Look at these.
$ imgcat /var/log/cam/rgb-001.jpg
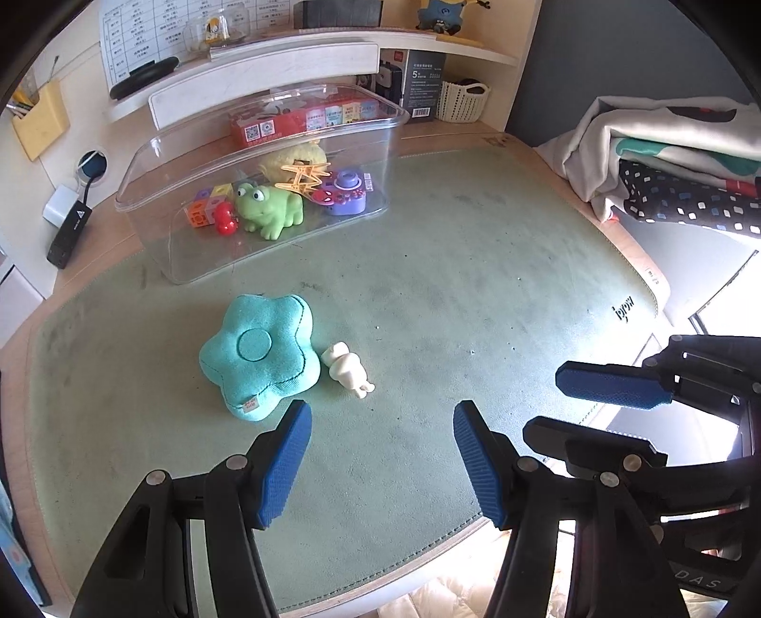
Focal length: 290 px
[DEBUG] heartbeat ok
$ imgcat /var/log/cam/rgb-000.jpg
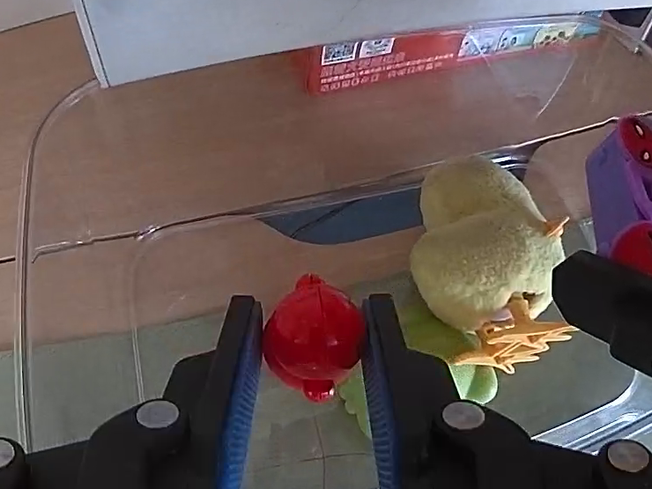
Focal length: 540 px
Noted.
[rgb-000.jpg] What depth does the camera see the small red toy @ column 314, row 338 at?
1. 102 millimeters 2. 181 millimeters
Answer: 1
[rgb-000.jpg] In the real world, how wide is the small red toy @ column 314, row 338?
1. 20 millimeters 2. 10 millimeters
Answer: 1
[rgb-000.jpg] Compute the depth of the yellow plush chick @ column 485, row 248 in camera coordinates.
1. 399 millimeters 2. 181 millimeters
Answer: 2
